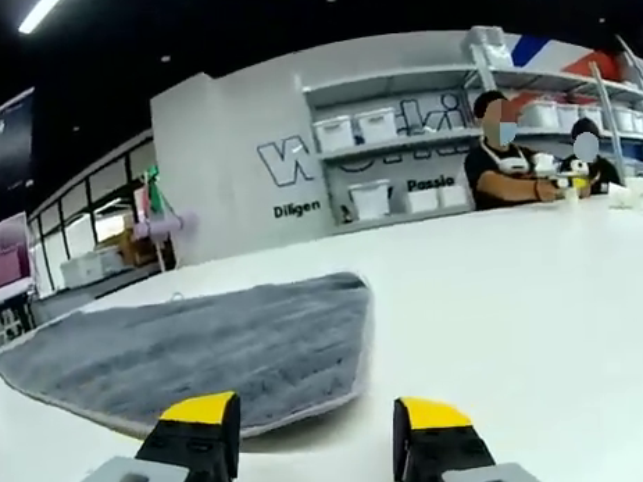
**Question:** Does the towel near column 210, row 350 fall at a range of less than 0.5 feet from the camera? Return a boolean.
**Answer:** false

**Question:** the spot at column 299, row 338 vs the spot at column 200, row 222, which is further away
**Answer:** the spot at column 200, row 222

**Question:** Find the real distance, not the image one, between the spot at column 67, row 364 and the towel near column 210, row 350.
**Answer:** about 0.7 feet

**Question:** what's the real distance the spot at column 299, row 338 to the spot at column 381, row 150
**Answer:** about 8.7 feet

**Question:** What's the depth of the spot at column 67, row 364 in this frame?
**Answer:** about 0.7 feet

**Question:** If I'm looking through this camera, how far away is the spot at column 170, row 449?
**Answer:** about 0.2 feet

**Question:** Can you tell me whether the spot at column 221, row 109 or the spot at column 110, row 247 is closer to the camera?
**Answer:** the spot at column 110, row 247

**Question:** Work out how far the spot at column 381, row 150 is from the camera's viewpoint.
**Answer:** about 8.7 feet

